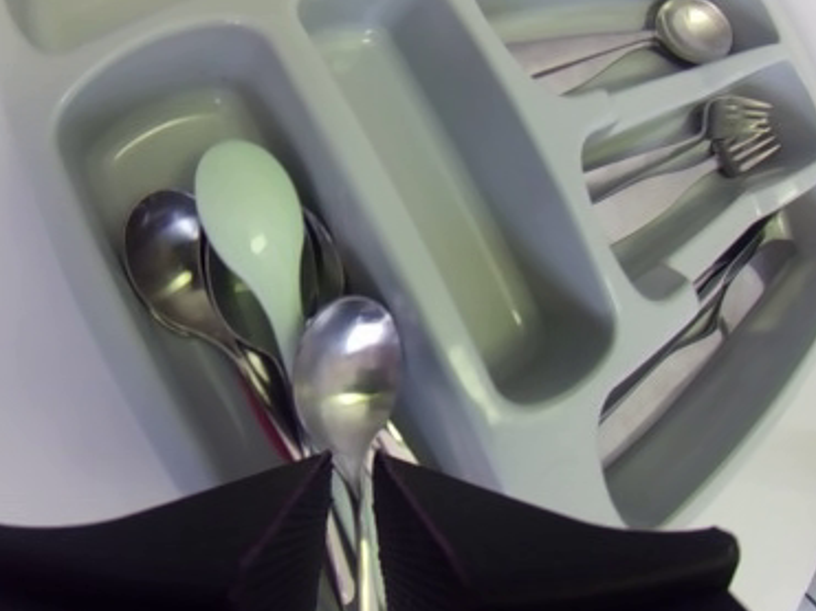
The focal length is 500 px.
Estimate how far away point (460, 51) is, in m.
0.119
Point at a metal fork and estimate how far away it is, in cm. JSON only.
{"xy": [731, 132], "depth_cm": 19.8}
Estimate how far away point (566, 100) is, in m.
0.120
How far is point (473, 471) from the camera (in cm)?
12.3
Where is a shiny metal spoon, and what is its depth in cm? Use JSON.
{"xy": [348, 370], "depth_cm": 10.8}
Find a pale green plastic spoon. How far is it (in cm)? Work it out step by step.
Pixel: (251, 214)
Opposite edges: (228, 266), (304, 232)
Size in pixels = sqrt((304 - 228)^2 + (266 - 232)^2) = 83 px
True size ≈ 2.0 cm
Distance from the camera = focal length * true size / size in pixels = 500 * 2.0 / 83 = 12.0 cm
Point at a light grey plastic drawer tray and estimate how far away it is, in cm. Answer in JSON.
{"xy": [401, 161], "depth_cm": 14.2}
